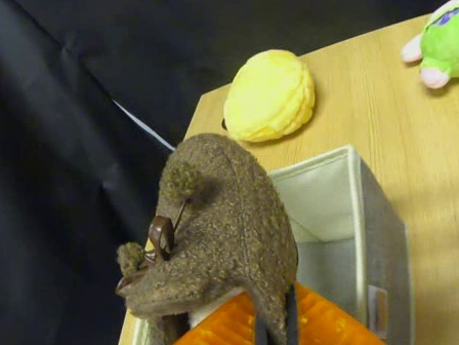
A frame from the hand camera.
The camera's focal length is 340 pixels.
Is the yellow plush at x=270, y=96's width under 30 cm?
yes

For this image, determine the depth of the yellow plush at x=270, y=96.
approximately 49.6 cm

